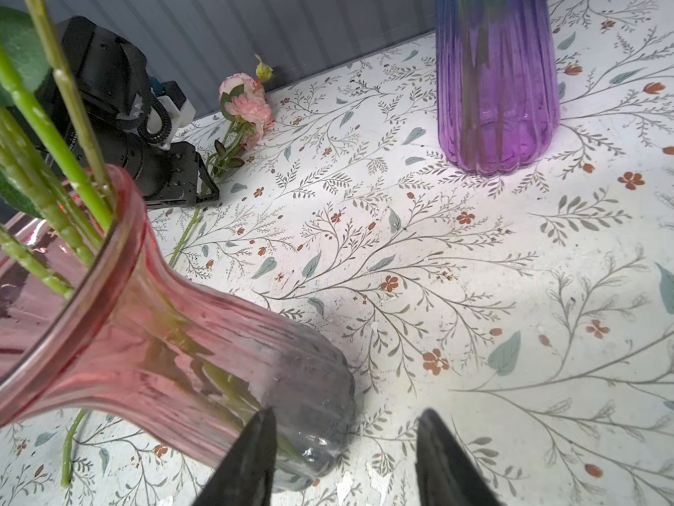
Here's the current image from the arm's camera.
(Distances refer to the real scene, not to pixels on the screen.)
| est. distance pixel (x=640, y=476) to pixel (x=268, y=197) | 41.1 cm. |
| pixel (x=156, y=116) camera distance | 40.2 cm. |
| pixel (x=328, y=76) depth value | 55.1 cm. |
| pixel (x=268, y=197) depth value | 45.0 cm. |
